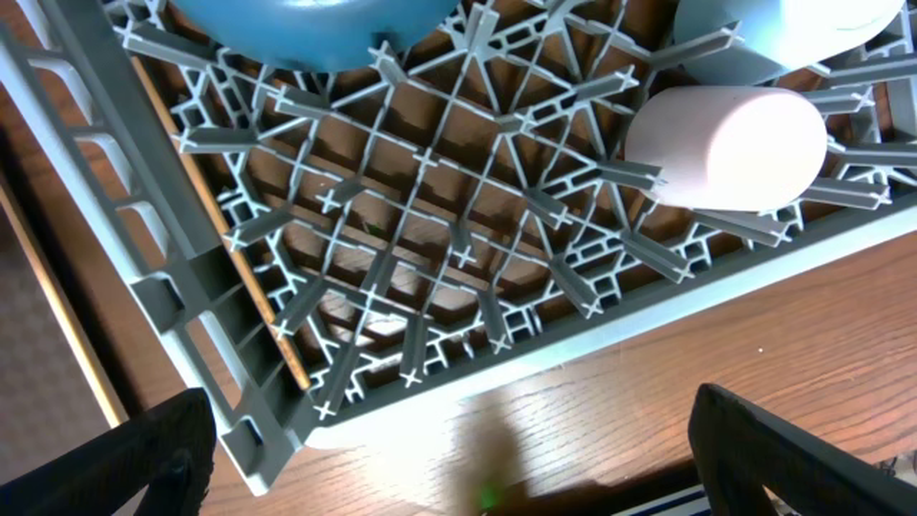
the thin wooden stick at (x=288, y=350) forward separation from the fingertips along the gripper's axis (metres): 0.202
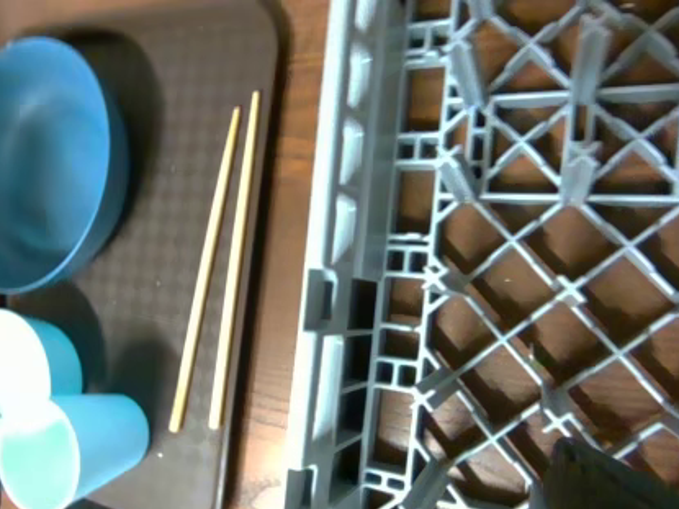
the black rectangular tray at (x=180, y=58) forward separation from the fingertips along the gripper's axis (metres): 0.373
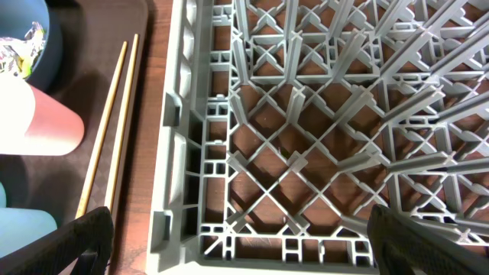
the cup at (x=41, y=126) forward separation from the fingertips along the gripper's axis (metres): 0.149
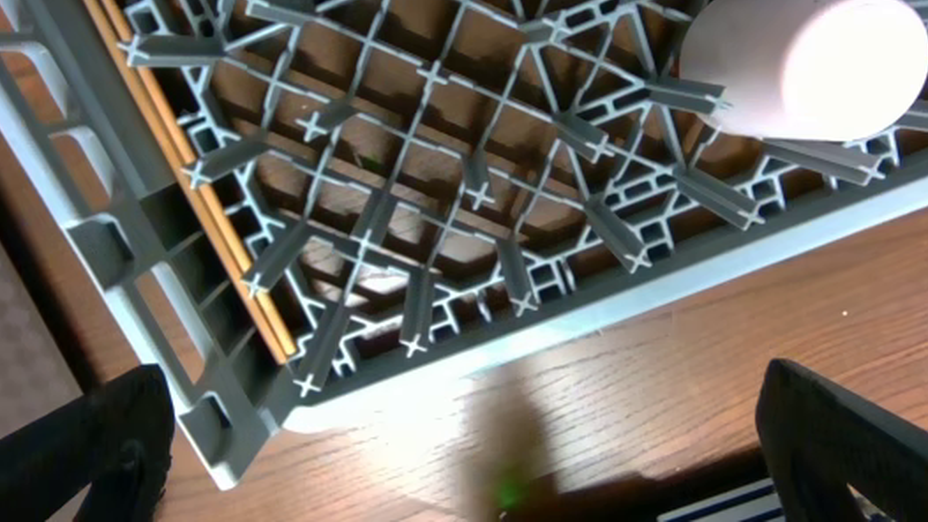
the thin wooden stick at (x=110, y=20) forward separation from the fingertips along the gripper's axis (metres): 0.226
